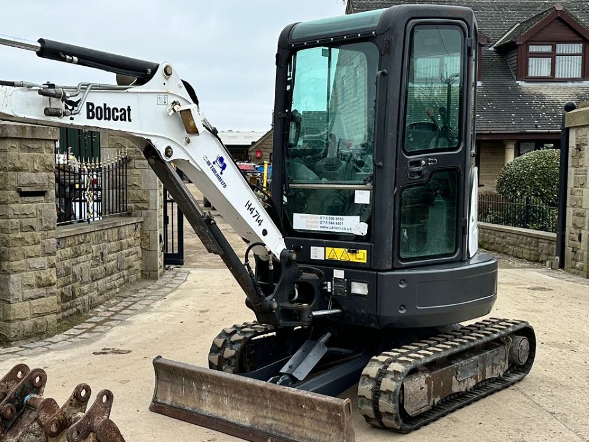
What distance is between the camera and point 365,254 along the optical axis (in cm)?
550

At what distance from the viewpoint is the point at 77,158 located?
10858 millimetres

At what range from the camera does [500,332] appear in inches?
255

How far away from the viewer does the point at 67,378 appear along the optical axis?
6.80 m

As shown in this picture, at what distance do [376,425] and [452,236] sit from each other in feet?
4.99

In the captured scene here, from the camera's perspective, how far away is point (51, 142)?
825 cm

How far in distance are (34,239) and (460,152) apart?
4.60m

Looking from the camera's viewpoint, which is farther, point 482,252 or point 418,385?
point 482,252

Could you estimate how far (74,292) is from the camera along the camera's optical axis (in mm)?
9417

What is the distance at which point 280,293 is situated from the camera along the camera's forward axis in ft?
18.6

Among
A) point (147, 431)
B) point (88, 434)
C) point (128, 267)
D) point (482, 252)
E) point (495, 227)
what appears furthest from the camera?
point (495, 227)

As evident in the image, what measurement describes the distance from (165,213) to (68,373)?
21.1ft

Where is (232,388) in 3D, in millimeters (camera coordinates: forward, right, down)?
(5311, -427, 1154)

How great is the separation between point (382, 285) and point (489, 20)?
27.3 metres

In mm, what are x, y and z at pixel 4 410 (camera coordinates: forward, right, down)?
(4294, -1654, 1086)

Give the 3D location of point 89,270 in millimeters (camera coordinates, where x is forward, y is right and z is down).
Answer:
(10038, -2697, 656)

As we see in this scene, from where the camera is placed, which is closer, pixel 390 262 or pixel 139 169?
pixel 390 262

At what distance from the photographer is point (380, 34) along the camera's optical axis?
5.44 meters

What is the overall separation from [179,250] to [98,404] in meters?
11.2

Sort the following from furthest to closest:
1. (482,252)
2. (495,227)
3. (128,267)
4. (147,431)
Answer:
(495,227) → (128,267) → (482,252) → (147,431)

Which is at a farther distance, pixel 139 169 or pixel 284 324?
pixel 139 169

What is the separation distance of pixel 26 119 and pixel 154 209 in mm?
9552

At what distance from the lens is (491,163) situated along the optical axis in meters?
25.7
